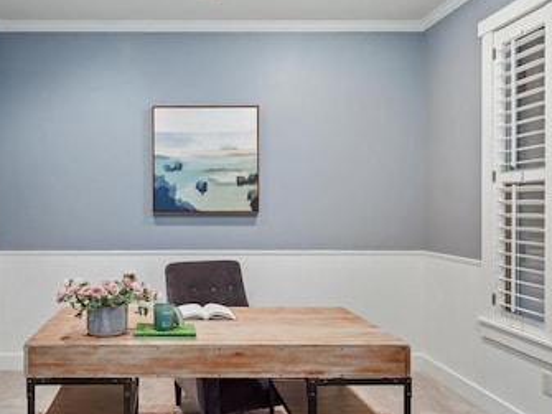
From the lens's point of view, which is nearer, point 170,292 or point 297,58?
point 170,292

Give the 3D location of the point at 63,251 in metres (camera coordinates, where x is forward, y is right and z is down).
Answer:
(3.60, -1.73, 0.36)

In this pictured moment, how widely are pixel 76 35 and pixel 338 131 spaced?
2267 millimetres

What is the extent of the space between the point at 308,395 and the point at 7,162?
300 centimetres

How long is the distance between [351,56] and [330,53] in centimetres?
18

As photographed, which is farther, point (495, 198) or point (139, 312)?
point (495, 198)

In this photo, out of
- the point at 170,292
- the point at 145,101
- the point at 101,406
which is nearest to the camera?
the point at 101,406

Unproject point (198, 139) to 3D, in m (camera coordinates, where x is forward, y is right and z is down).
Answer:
(3.76, -0.64, -0.54)

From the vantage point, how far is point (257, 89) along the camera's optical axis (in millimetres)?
3891

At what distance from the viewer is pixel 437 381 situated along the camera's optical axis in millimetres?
3825

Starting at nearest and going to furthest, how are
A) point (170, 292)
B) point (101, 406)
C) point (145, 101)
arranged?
point (101, 406), point (170, 292), point (145, 101)

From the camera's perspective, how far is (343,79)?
4.03m

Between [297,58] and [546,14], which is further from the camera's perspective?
[297,58]

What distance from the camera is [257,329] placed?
2.20m

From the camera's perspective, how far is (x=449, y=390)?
12.1 ft

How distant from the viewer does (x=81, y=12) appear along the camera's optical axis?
3417 millimetres

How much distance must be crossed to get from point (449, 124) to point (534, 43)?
0.89m

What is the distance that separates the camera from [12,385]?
3.19m

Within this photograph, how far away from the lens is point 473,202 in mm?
3513

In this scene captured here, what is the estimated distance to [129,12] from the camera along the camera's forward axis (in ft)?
11.4

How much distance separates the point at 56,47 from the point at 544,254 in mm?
3624

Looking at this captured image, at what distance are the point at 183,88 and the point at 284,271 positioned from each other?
170 centimetres

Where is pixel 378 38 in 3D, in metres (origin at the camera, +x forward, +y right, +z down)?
(4.07, 0.79, -1.37)
